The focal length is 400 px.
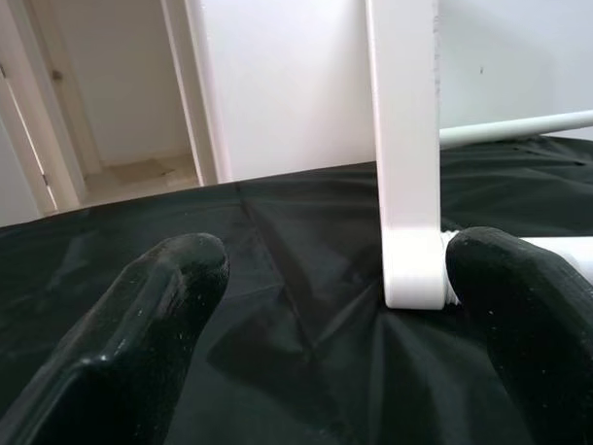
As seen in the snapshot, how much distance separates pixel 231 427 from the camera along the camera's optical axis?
0.20 metres

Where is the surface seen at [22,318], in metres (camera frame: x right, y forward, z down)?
(-0.221, 0.321, 0.078)

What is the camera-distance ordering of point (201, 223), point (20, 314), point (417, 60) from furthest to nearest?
1. point (201, 223)
2. point (20, 314)
3. point (417, 60)

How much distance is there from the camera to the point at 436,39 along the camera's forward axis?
0.23 meters

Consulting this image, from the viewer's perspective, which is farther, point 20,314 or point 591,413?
point 20,314

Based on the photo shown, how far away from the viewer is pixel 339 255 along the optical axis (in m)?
0.35

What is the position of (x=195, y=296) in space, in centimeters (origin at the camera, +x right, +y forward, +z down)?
(-2.0, 7.9, 1.5)

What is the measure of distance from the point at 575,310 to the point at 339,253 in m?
0.30

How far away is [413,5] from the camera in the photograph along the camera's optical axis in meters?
0.23

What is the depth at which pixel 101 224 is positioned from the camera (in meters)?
0.48

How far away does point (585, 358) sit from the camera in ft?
0.19

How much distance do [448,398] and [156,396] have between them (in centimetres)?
17.4

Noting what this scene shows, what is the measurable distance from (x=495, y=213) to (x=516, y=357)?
38.2cm

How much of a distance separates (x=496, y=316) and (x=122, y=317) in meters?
0.07

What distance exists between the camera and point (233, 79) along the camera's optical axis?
73.5cm

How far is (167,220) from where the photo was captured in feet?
1.58

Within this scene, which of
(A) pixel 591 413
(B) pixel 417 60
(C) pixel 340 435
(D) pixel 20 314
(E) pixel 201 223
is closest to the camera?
(A) pixel 591 413

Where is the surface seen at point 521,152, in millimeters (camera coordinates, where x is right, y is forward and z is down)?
(365, 628, -114)

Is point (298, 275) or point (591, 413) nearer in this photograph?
point (591, 413)

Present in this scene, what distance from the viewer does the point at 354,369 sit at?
0.735ft

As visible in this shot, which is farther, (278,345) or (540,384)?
(278,345)

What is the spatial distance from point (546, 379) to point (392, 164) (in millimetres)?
207

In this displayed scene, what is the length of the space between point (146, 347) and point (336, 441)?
0.15 meters
